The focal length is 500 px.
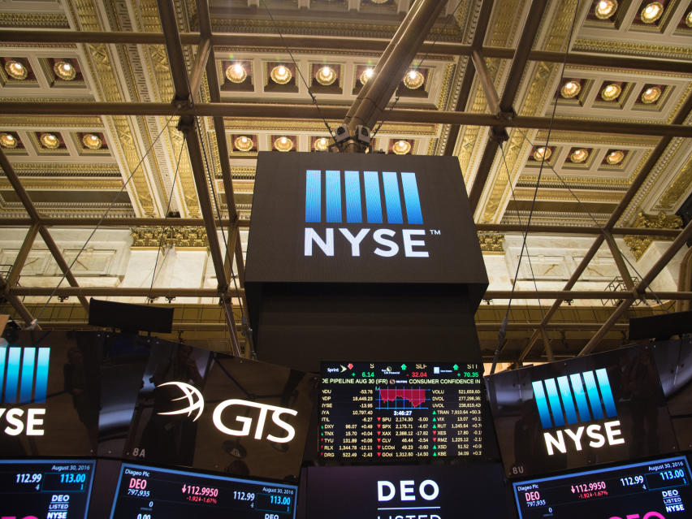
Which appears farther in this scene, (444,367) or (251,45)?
(251,45)

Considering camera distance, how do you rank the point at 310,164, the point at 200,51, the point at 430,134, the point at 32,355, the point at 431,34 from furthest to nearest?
the point at 430,134 → the point at 431,34 → the point at 200,51 → the point at 310,164 → the point at 32,355

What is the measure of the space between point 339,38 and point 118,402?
796 centimetres

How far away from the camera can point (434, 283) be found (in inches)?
200

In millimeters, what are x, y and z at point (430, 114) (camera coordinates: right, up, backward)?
(1488, 2544, -8691)

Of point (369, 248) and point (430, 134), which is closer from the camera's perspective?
point (369, 248)

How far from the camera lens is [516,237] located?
1983 cm

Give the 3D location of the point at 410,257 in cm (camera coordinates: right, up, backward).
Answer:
(68, 3, -523)

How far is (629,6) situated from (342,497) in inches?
605

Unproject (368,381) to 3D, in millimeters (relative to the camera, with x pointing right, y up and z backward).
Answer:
(200, -1085, -4428)

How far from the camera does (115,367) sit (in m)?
3.95

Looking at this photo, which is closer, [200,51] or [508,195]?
[200,51]

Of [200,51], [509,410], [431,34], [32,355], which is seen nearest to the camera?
[32,355]

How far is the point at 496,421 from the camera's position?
15.1 feet

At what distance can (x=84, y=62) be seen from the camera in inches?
555

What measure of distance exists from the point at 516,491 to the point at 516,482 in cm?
10

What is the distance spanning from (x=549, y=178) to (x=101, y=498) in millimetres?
18346

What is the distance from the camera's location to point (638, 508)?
430cm

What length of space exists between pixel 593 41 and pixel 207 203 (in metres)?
12.3

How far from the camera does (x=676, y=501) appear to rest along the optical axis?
4.29 meters

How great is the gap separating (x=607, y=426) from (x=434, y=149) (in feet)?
45.7

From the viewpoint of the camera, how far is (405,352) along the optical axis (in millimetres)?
4937

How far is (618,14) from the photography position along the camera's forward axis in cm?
1397
